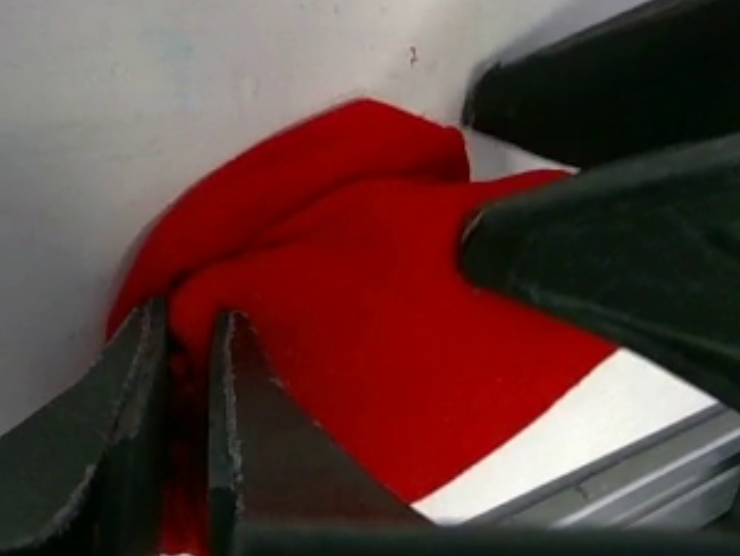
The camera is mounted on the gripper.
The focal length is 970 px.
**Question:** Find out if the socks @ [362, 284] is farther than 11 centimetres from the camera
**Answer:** yes

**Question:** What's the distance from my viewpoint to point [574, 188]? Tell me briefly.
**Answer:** Point [574, 188] sits about 14.9 centimetres away.

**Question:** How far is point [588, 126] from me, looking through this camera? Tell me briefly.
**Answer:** It's 19.0 centimetres away.

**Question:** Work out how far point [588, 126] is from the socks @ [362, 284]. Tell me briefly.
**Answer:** It comes to 6.1 centimetres.

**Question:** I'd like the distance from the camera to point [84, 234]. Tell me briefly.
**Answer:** About 14.3 centimetres from the camera.

